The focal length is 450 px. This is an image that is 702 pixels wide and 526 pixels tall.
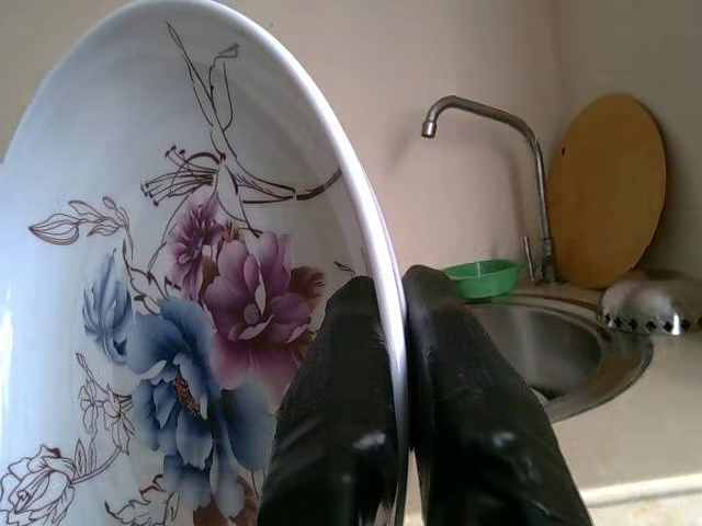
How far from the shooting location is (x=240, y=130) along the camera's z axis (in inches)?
4.87

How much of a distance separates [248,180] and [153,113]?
4.8 centimetres

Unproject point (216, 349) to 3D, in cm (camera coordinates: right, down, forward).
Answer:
(-4.0, 2.7, 13.2)

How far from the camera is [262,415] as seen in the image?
0.397 ft

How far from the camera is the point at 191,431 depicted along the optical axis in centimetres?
13.9

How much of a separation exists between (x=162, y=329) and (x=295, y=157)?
0.253 ft

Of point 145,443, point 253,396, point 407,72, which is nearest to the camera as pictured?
point 253,396

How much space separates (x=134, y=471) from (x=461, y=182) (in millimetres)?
793

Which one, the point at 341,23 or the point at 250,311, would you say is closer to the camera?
the point at 250,311

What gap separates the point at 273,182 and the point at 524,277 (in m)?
0.776

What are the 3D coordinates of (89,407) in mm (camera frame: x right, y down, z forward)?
(-98, 56, 167)

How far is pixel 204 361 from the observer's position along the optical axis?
0.443ft

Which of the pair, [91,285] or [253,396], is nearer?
[253,396]

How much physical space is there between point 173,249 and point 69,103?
0.063 meters

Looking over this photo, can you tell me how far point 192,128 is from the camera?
5.43 inches

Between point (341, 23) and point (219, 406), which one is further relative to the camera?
point (341, 23)

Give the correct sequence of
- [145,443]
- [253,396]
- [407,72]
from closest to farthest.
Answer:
1. [253,396]
2. [145,443]
3. [407,72]

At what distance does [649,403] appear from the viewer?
350 millimetres

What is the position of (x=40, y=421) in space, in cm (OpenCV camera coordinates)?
(-11.8, 6.2, 16.8)

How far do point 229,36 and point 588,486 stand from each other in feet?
1.009

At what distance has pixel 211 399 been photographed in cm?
13.3

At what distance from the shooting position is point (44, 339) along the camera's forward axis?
0.175 metres

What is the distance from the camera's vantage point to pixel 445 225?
34.13 inches
